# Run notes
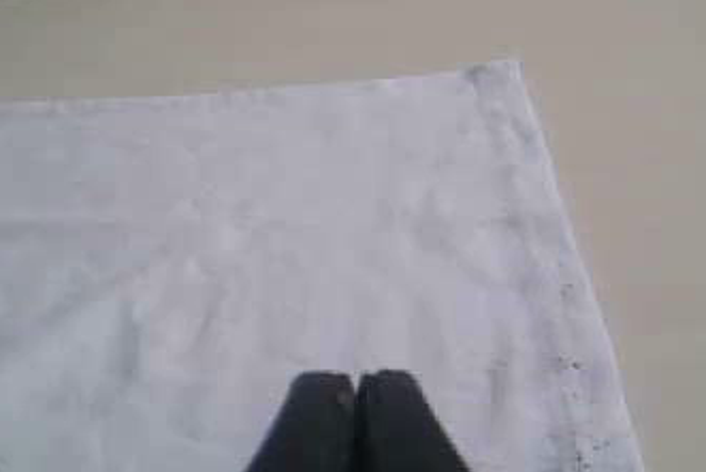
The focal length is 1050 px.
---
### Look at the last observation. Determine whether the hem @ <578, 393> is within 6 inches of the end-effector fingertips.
No

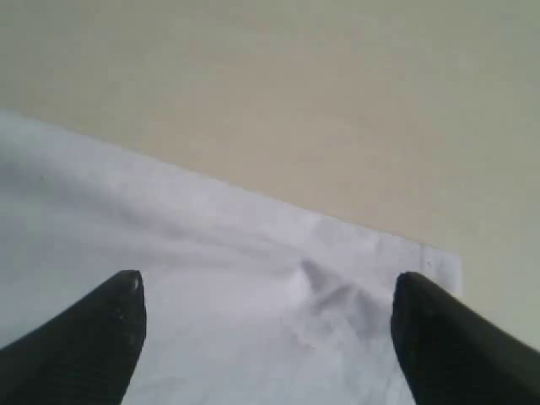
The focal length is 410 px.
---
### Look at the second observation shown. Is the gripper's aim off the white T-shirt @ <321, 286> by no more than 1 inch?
No

